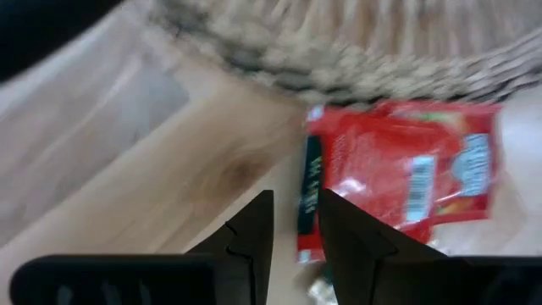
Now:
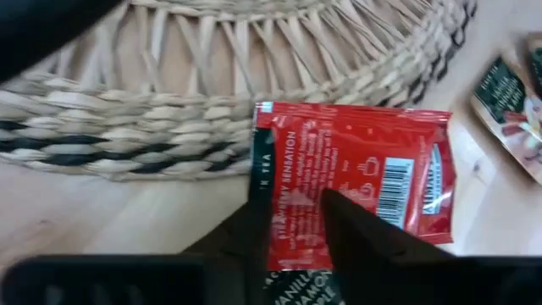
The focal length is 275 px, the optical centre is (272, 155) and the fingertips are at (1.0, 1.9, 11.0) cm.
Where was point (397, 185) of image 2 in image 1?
[423, 178]
